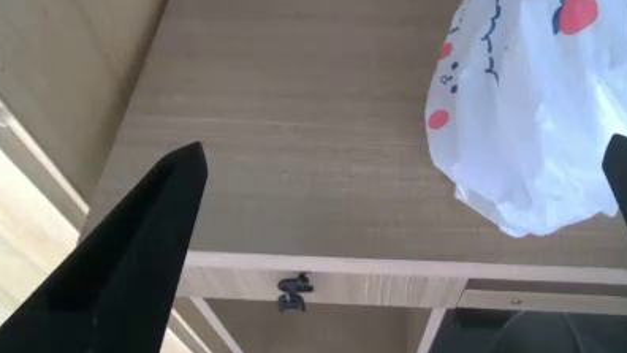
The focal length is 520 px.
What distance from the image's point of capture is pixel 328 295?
50.0 cm

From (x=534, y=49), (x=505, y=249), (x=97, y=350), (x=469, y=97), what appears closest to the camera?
(x=97, y=350)

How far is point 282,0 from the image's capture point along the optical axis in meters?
0.577

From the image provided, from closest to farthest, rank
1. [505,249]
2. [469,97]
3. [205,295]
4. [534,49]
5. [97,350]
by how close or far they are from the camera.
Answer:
[97,350]
[534,49]
[469,97]
[505,249]
[205,295]

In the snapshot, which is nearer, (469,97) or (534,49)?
(534,49)

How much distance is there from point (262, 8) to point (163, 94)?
0.148m

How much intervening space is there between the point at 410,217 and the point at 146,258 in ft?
1.111

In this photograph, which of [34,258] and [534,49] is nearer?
[534,49]

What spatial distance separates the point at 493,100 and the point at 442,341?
0.824 metres

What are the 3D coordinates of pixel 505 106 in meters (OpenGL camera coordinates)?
(0.121, 0.044, -0.324)

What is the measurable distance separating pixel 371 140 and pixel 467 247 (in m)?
0.128

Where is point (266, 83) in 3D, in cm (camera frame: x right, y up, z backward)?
(-4.5, 8.9, -51.0)

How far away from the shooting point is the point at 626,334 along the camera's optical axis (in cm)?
103.1

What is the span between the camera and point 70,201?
47.5 cm

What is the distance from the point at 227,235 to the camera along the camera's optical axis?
0.419m

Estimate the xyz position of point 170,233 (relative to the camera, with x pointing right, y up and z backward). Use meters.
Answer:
(-0.029, -0.012, -0.109)

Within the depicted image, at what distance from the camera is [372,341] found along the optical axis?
947 mm

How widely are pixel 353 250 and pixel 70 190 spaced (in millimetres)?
250

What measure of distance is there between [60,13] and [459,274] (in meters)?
0.375

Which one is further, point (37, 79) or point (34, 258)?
point (34, 258)

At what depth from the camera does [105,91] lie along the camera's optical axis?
49.7cm

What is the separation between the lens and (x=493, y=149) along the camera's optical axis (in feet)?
1.085

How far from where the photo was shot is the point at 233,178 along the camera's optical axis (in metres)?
0.450
